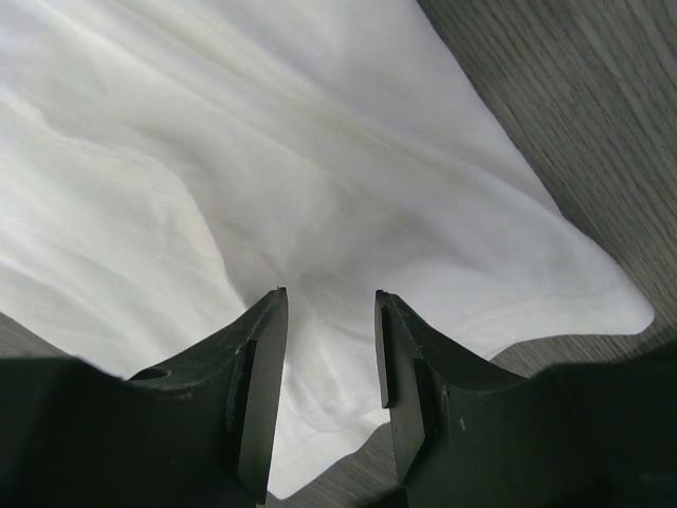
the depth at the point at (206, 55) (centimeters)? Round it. From the viewpoint of this photo, the point at (206, 55) is 13cm away.
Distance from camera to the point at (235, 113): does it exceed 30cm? No
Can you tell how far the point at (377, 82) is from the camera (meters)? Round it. The z-distance from the camera to the point at (377, 82) is 0.14m.
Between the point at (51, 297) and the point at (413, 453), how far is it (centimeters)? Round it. The vector from the point at (413, 453) to the point at (51, 297) has a length of 17cm.
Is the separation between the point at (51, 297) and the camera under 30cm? Yes
